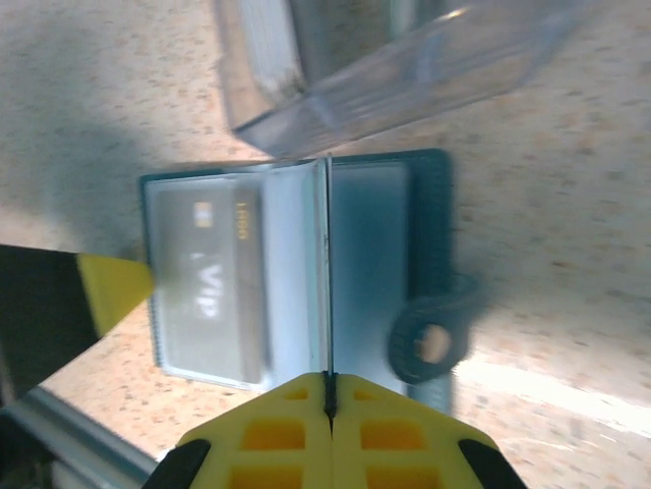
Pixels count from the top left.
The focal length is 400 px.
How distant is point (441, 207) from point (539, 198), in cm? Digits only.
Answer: 2.9
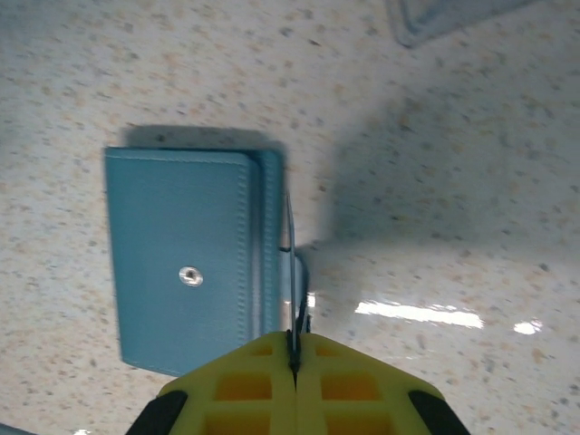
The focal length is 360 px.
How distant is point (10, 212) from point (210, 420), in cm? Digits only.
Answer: 20.5
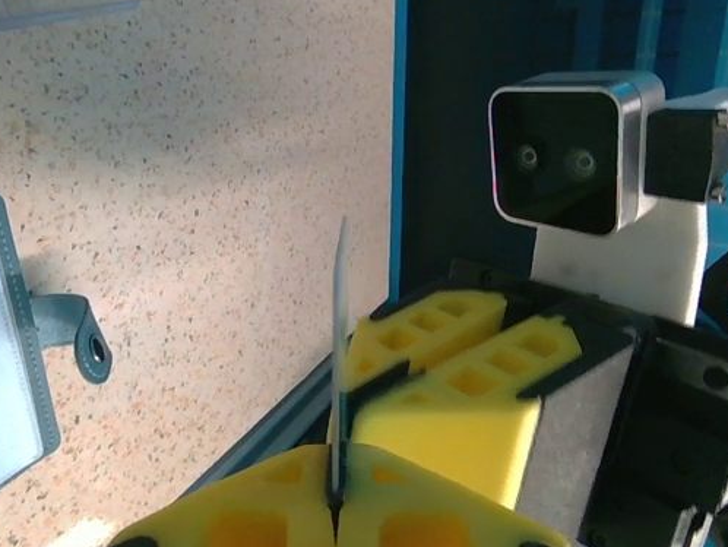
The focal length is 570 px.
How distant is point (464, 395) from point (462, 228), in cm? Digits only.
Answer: 55.9
